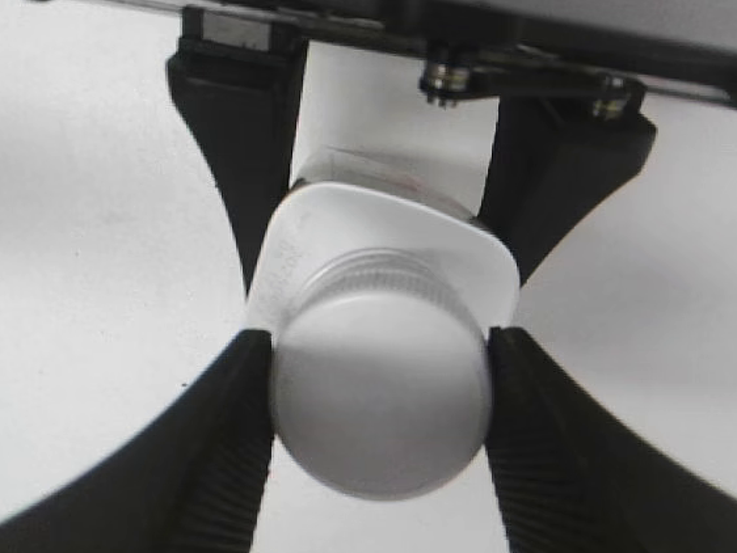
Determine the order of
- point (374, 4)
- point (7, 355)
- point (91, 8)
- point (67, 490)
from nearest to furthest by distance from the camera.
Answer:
point (67, 490) < point (374, 4) < point (91, 8) < point (7, 355)

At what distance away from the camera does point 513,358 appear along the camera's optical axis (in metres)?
0.104

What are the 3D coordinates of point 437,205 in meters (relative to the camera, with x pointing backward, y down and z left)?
(-0.129, -0.014, -0.014)

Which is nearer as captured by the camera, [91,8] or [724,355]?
[91,8]

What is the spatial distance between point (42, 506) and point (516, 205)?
0.102 metres

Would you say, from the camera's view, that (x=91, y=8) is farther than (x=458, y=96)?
Yes

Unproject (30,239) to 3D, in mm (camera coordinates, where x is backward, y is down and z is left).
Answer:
(-222, -13, 114)

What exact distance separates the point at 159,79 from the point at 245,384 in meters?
0.149

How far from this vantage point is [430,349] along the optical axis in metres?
0.097

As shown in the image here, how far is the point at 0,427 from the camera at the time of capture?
9.33 inches

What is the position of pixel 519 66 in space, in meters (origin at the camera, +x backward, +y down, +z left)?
(-0.116, -0.039, -0.028)

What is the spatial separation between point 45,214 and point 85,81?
4.7cm

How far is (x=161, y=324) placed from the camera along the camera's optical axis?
0.762 feet

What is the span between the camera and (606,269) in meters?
0.238

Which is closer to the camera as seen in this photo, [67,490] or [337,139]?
[67,490]

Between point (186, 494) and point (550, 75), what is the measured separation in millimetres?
93

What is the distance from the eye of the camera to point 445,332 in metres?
0.097

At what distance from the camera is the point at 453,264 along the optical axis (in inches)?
4.93

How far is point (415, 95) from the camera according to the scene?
0.713ft

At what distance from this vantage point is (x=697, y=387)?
251 millimetres

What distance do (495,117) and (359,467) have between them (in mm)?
152

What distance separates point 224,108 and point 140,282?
0.131 metres

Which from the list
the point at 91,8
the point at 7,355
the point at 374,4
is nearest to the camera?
the point at 374,4
